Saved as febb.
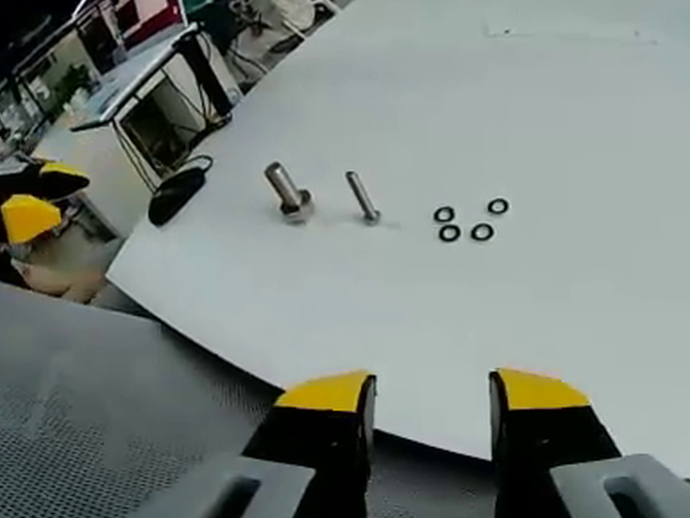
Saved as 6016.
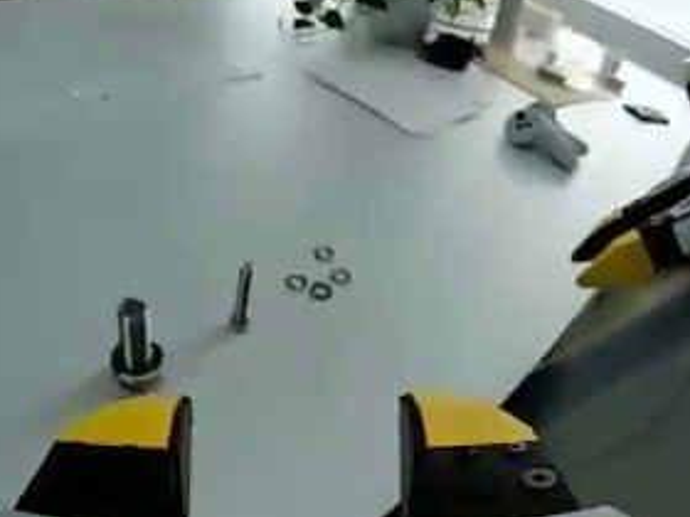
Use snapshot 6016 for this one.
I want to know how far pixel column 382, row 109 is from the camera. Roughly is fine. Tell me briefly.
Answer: Around 790 mm.
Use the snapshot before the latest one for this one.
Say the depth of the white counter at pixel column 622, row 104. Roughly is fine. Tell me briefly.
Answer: 314 mm or so.
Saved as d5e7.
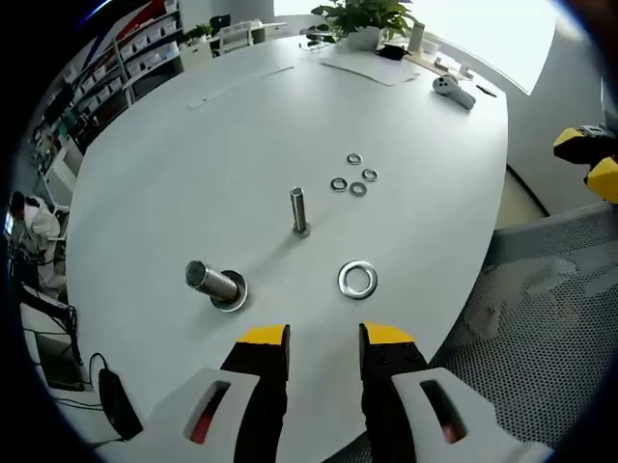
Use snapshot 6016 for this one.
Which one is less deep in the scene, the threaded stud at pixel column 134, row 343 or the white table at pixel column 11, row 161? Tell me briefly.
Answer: Closer: the threaded stud
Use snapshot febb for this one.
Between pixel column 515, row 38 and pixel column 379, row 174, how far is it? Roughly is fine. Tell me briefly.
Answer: Roughly 354 mm in a straight line.
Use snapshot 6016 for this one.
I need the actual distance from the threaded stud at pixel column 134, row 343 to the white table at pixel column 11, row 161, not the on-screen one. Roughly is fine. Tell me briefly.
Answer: That's roughly 325 mm.
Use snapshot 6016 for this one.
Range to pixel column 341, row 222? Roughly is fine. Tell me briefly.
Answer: Close to 537 mm.
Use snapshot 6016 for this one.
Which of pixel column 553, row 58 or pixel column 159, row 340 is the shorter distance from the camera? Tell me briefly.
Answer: Closer: pixel column 159, row 340
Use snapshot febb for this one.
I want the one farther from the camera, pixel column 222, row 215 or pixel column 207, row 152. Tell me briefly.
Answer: Pixel column 207, row 152 is farther.
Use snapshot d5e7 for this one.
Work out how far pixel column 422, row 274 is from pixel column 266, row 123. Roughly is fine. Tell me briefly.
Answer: Just about 309 mm.
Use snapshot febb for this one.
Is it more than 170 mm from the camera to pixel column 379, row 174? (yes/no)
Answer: yes
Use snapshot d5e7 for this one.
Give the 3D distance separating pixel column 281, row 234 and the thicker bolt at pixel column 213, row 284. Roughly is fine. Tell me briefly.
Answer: roughly 92 mm
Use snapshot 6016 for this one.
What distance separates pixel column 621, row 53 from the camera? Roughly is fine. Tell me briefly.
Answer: About 2055 mm.
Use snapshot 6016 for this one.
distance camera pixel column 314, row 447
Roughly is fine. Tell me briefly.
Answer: Pixel column 314, row 447 sits about 335 mm away.
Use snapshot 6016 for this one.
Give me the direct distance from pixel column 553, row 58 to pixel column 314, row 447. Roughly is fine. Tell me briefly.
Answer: Roughly 1233 mm.
